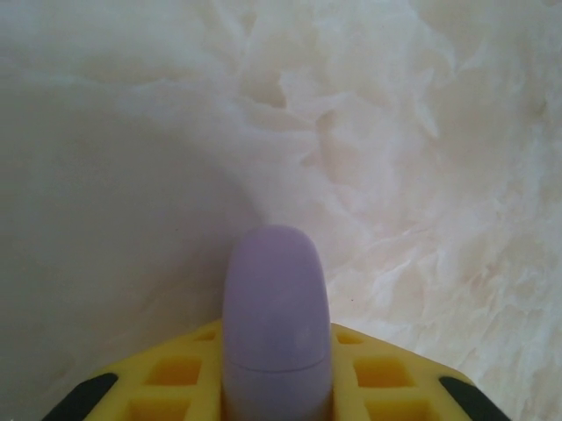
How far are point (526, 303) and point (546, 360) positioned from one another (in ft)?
0.21

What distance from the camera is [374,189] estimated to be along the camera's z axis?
120mm

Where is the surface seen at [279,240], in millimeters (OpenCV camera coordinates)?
(1, 5, 69)

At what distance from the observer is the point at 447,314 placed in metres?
0.15

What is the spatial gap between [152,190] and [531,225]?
196 millimetres

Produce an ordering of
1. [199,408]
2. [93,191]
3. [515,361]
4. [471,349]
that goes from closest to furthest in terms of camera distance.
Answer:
1. [199,408]
2. [93,191]
3. [471,349]
4. [515,361]

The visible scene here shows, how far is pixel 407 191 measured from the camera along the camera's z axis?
12.8 centimetres

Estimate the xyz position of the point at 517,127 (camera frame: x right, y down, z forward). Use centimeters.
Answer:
(11.4, -4.0, 16.1)

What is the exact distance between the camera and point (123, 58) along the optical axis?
7.5 centimetres

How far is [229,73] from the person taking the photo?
0.09 metres

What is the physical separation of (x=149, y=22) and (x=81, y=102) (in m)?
0.02

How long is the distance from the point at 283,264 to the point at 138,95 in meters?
0.05

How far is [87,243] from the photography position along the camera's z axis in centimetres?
7.7

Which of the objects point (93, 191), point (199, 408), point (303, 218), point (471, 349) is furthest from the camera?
point (471, 349)

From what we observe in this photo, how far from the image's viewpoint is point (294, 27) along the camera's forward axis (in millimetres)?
94

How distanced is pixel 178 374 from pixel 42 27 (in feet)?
0.24

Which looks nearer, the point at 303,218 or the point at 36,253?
the point at 36,253

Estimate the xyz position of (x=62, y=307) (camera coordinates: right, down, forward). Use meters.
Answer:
(-0.048, 0.021, 0.077)

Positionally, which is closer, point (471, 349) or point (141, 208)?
point (141, 208)

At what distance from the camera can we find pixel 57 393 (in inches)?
3.11

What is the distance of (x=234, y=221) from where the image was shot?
0.311 ft

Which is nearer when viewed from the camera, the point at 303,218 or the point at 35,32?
the point at 35,32

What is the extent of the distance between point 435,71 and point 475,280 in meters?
0.10
